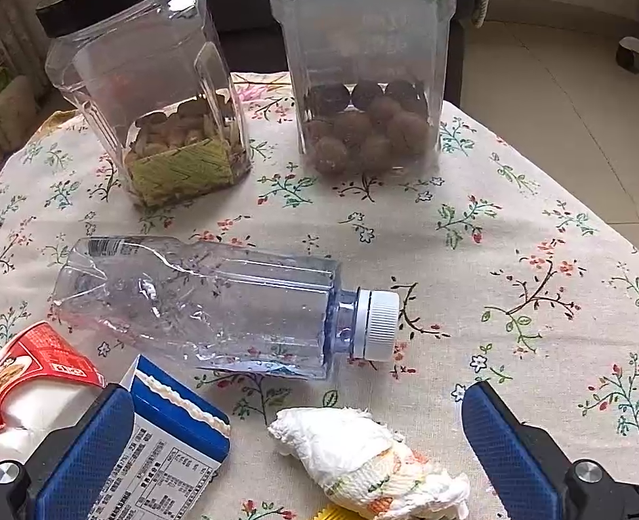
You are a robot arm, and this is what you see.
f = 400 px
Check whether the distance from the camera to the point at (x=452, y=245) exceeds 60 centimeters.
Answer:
Nope.
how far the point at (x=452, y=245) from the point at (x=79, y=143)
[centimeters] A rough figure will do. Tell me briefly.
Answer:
33 centimeters
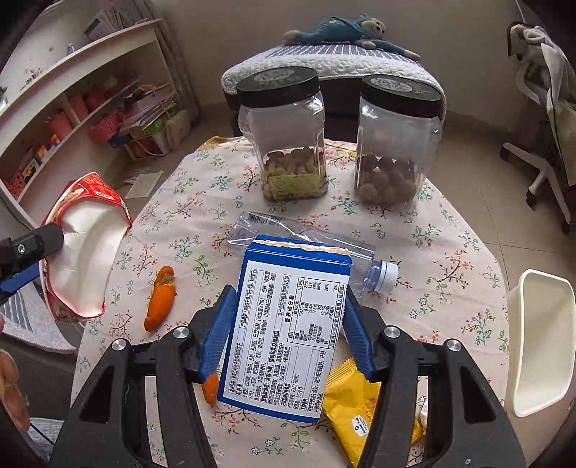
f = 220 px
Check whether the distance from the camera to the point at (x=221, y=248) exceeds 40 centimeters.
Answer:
Nope.
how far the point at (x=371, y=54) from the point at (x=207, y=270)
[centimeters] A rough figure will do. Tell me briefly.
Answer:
61 centimeters
